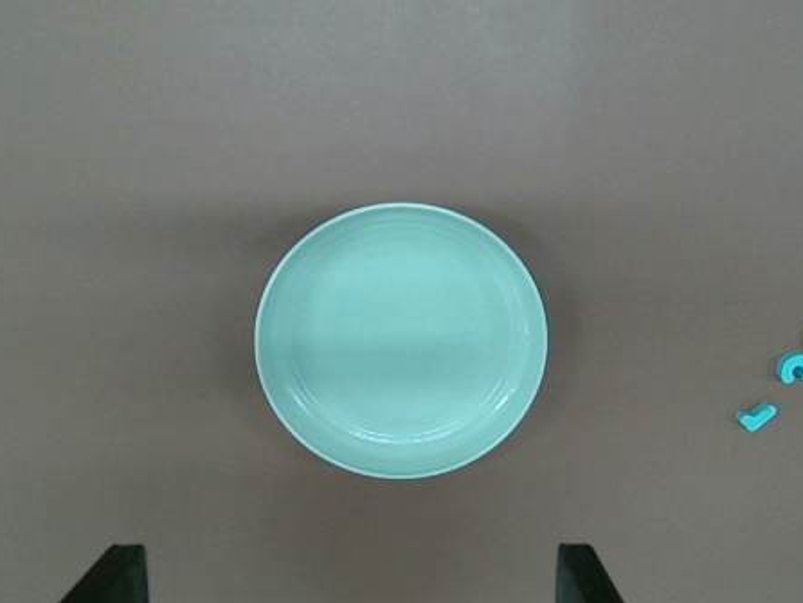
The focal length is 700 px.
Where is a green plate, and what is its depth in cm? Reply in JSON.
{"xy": [402, 332], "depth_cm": 49.4}
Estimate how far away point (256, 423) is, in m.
0.514
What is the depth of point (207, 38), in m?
0.442
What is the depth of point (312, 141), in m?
0.460
